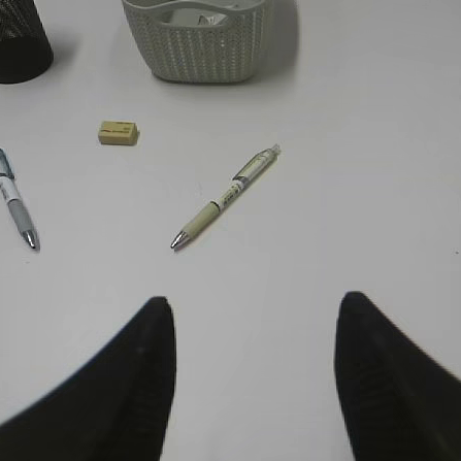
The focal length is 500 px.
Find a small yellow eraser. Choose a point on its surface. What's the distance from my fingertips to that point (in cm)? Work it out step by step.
Where the fingertips would meet: pixel (258, 335), depth ≈ 12.1 cm
Small yellow eraser: pixel (119, 133), depth ≈ 47.8 cm
Ahead = object depth − fingertip depth = 47.8 − 12.1 = 35.7 cm
Right of the fingertips ≈ -13.4 cm
Down from the fingertips ≈ -11.5 cm
Straight-line distance = √(ahead² + right² + down²) = √(35.7² + (-13.4)² + (-11.5)²) = 39.8 cm
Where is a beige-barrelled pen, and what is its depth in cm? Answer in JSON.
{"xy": [225, 196], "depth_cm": 43.0}
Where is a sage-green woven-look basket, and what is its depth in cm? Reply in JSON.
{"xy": [207, 44], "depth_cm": 48.7}
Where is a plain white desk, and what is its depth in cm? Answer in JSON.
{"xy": [416, 207], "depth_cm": 43.4}
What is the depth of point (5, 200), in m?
0.44
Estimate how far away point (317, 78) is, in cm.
54.3
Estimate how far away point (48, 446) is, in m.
0.07
